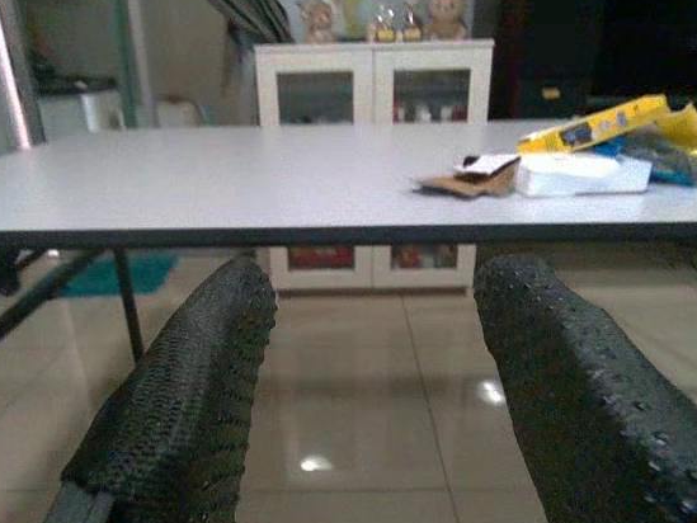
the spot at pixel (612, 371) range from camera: 2.6 in
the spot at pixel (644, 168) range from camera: 22.8 in
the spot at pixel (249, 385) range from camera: 3.4 in
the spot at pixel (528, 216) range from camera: 20.2 in
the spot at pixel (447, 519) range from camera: 38.7 in
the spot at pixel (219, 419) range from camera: 2.7 in
